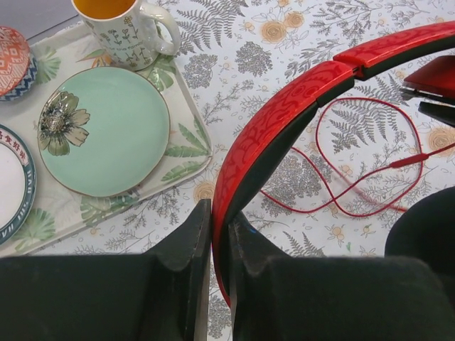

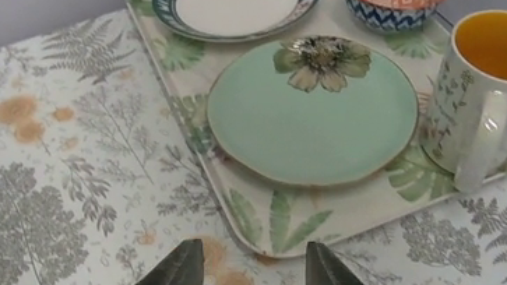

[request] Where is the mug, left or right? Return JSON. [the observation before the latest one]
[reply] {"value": "left"}
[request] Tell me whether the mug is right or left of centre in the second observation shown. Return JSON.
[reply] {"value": "right"}
